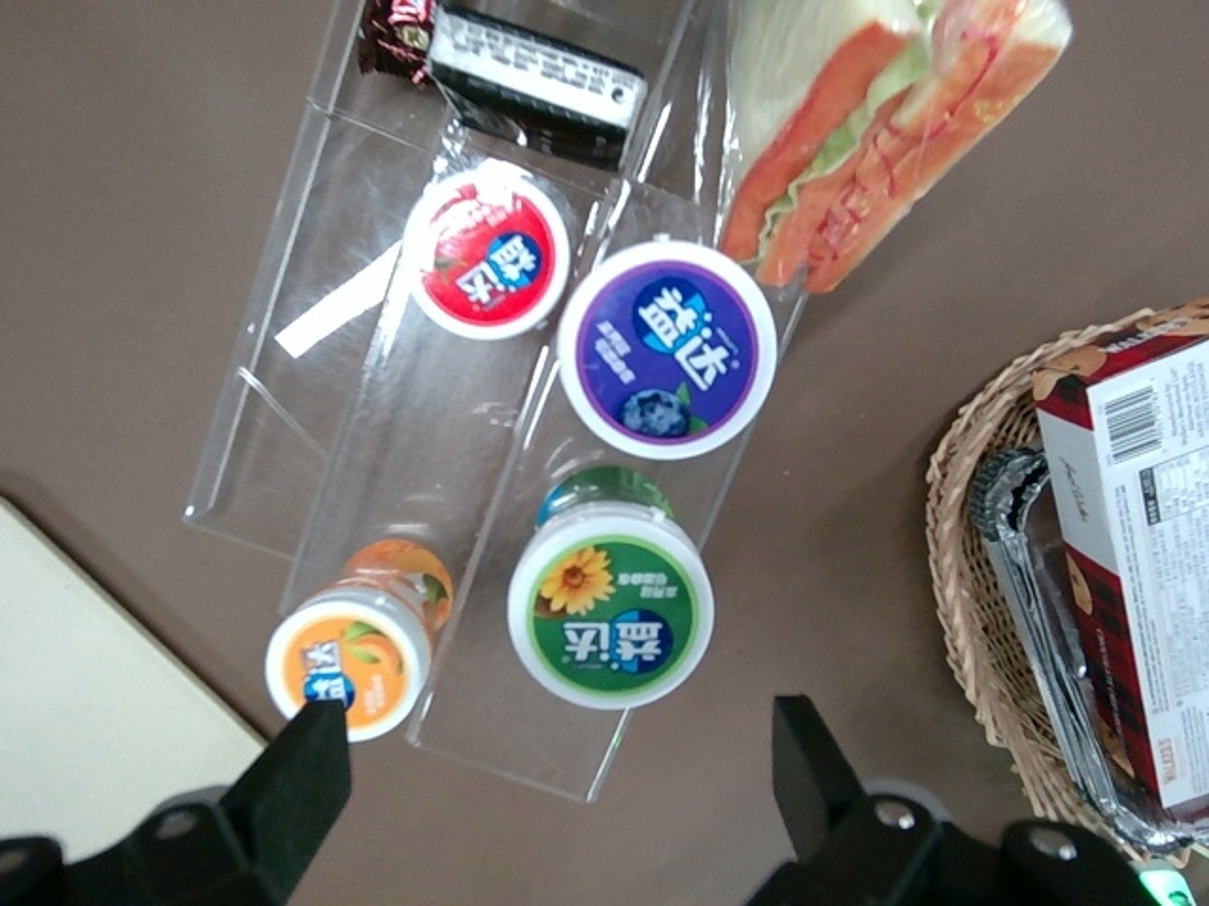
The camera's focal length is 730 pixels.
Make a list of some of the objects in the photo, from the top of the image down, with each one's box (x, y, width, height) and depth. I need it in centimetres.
1. packaged sandwich: [720, 0, 351, 293]; 17.3 cm
2. clear plastic display tray: [187, 0, 561, 800]; 41.1 cm
3. black snack package: [427, 6, 219, 164]; 25.3 cm
4. red and white box: [1033, 298, 176, 514]; 29.4 cm
5. wicker basket: [928, 310, 224, 549]; 41.9 cm
6. green lid gum bottle: [508, 466, 206, 244]; 19.1 cm
7. white board: [0, 498, 264, 363]; 43.8 cm
8. orange lid gum bottle: [264, 538, 187, 204]; 25.5 cm

